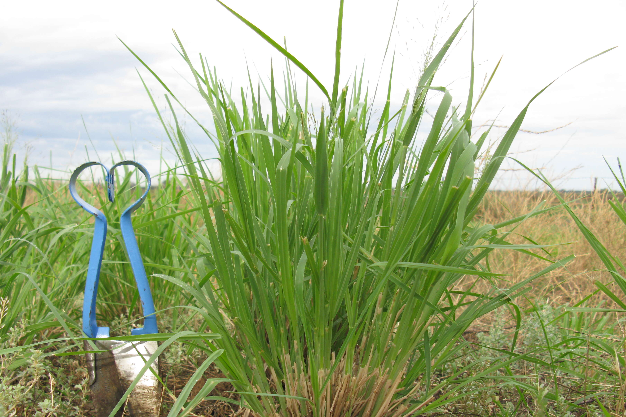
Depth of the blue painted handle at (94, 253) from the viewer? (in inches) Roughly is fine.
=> 23 in
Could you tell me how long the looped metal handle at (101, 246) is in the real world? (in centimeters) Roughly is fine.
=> 20 cm
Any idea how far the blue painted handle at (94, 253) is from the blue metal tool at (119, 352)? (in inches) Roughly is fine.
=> 5 in
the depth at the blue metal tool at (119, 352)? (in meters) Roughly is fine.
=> 0.57 m
